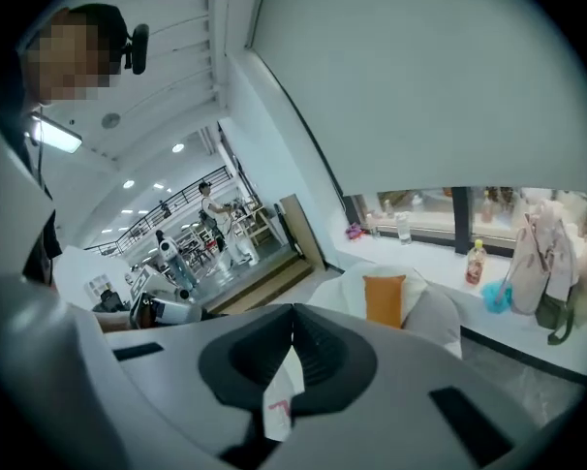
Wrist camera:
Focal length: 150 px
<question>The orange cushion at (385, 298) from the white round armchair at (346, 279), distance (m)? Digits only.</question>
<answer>0.28</answer>
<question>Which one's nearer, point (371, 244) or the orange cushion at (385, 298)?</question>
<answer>orange cushion at (385, 298)</answer>
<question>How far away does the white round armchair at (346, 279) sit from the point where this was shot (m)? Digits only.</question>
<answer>0.83</answer>
